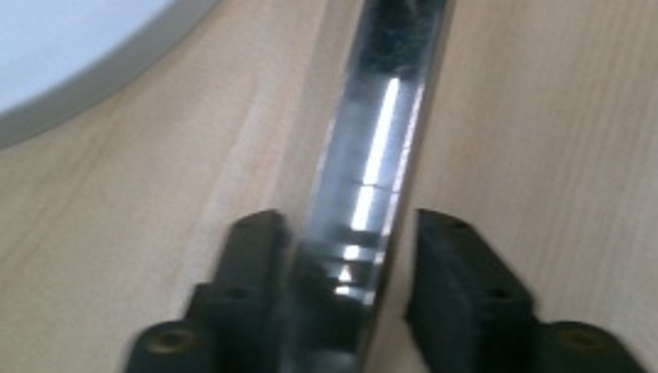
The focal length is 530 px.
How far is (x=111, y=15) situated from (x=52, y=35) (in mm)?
14

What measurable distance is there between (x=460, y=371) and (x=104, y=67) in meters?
0.096

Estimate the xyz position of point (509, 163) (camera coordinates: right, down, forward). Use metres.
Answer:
(0.040, -0.005, 0.122)

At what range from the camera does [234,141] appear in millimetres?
122

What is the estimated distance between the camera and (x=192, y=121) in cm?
12.3

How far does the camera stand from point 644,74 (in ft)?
0.421

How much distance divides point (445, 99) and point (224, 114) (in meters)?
0.051

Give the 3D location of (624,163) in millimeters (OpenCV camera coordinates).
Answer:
(66, -5, 123)

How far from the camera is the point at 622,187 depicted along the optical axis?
0.121m

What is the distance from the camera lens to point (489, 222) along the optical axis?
0.389 feet

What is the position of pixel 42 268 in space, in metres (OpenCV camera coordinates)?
(-0.064, 0.018, 0.114)

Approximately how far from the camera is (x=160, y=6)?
0.388 feet

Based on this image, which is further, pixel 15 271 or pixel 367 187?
pixel 15 271

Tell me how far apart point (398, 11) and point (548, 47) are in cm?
5.0

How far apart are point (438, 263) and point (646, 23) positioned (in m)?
0.090

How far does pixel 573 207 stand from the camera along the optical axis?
0.120 meters

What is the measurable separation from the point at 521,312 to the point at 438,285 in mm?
15

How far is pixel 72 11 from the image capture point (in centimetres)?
11.8

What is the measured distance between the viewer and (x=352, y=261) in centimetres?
8.8

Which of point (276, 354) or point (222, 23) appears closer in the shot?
point (276, 354)
